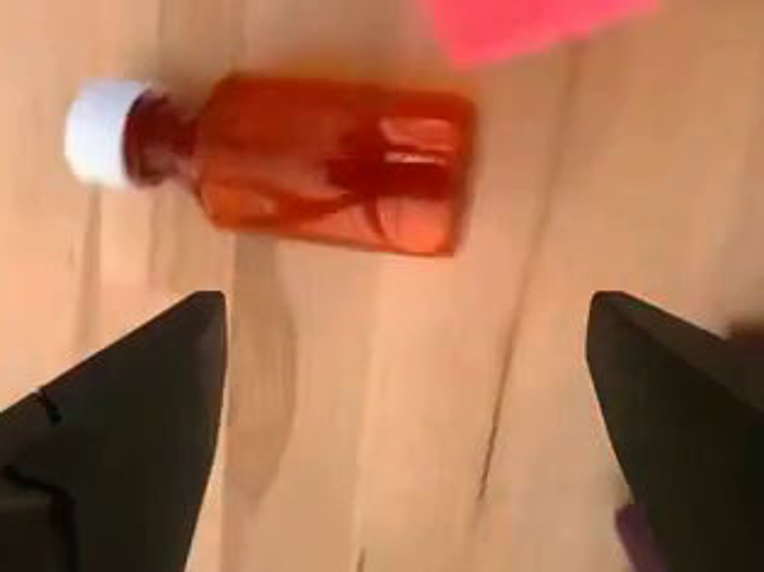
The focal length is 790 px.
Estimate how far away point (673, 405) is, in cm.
8.5
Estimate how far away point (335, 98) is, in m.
0.205
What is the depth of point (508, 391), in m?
0.229
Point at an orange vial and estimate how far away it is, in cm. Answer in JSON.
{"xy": [316, 158], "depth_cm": 20.2}
